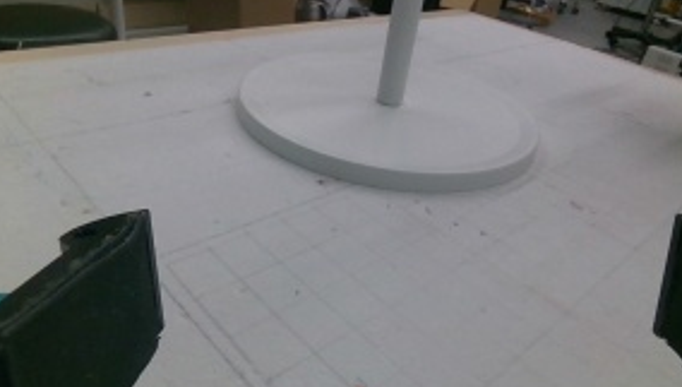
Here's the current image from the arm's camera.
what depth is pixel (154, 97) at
0.360 metres

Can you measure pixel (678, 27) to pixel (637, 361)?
3.890 metres

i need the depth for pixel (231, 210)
0.254 metres

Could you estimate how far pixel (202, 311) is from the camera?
0.195 metres

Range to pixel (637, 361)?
0.199 metres

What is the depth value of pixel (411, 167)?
0.291 metres

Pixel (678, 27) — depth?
3.297 metres

